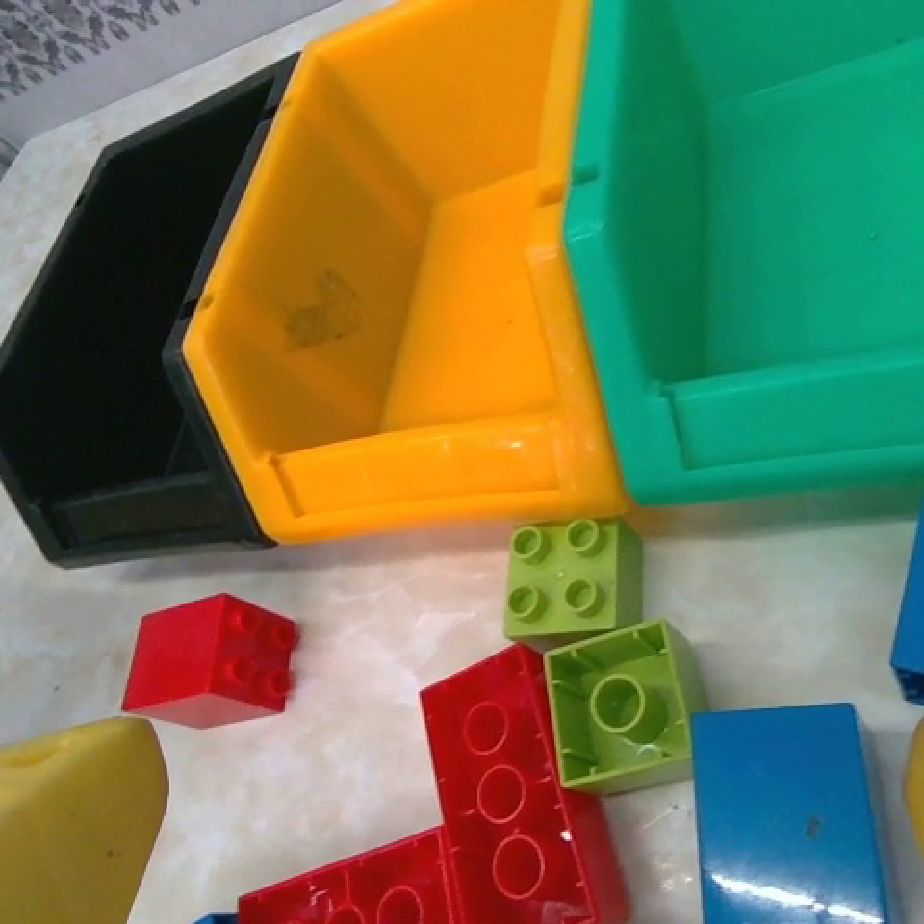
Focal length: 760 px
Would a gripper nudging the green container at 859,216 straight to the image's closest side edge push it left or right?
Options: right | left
right
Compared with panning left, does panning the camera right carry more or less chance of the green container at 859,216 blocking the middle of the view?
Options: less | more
more
